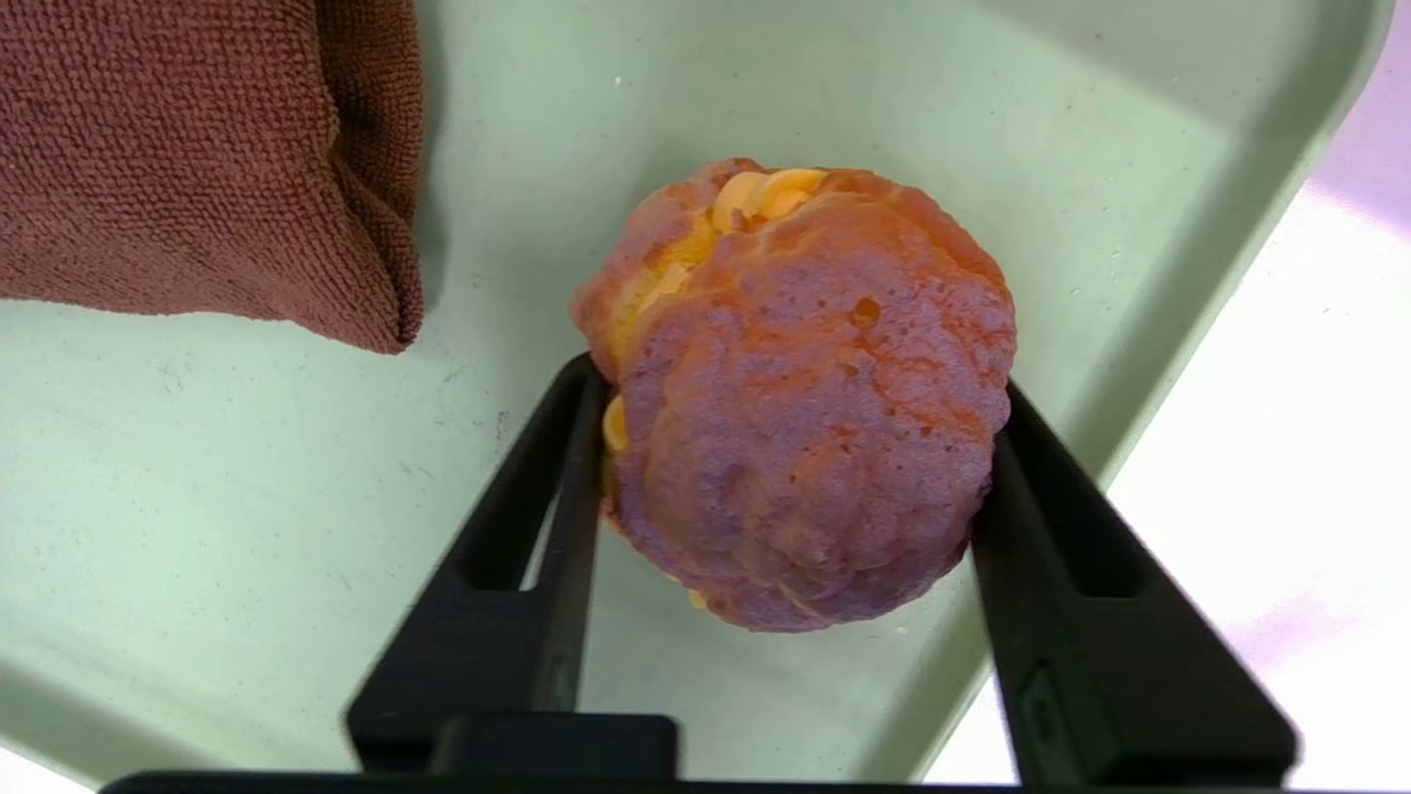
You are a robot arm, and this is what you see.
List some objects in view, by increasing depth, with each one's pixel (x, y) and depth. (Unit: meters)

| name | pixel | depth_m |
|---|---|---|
| brown cloth | [256, 159] | 0.090 |
| light green tray | [212, 528] | 0.158 |

